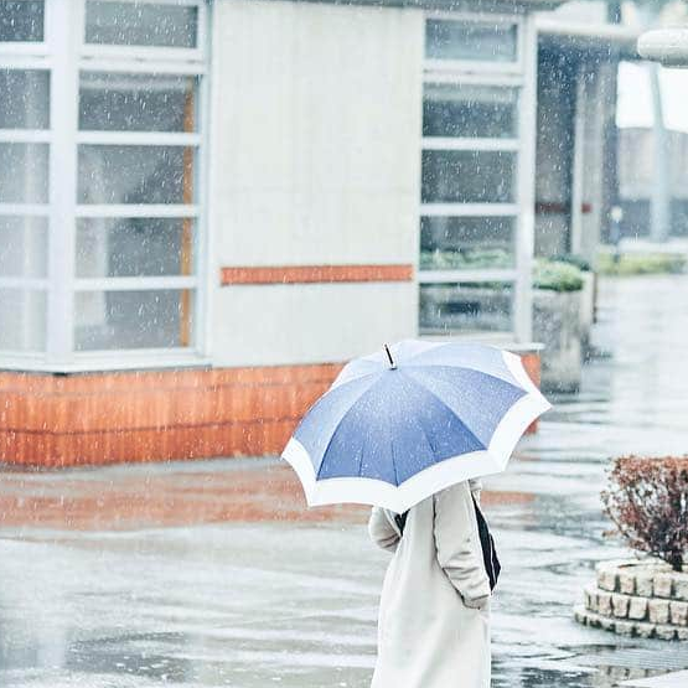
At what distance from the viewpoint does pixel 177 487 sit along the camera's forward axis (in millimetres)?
17755

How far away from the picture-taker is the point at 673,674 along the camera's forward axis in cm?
1112

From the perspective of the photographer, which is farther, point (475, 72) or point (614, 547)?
point (475, 72)

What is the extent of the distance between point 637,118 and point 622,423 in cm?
4907

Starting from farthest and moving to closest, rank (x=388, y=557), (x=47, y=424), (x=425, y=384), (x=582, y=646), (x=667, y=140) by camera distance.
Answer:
(x=667, y=140), (x=47, y=424), (x=388, y=557), (x=582, y=646), (x=425, y=384)

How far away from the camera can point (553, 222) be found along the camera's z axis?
30117mm

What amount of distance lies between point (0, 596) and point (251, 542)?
2.47m

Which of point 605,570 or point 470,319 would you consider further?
point 470,319

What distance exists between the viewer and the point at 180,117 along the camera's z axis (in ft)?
63.8

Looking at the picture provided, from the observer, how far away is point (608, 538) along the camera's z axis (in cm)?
1542

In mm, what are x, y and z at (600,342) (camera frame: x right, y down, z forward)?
(3319, -14, 34060)

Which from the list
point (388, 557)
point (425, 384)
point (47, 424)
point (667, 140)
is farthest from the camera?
point (667, 140)

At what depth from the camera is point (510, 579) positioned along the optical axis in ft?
45.8

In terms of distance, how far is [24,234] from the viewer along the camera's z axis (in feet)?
62.6

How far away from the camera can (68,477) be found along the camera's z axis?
18.1 metres

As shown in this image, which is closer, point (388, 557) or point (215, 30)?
point (388, 557)

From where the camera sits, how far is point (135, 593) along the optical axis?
13230mm

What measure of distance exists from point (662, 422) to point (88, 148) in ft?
21.8

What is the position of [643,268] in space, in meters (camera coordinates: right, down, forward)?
(6.29, -1.58, 55.13)

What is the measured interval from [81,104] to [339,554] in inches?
206

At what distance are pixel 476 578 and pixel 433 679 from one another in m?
0.35

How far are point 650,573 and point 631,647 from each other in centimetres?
66

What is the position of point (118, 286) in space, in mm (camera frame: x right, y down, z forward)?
(-1604, -407, 18863)
